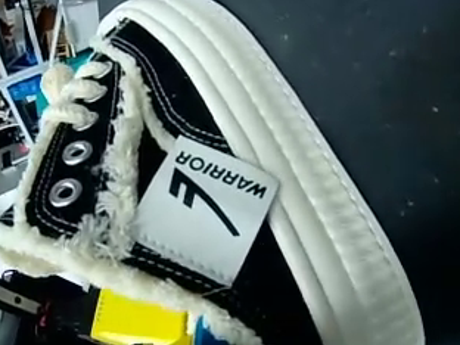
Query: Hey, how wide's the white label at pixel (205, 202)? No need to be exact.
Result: It measures about 3cm.
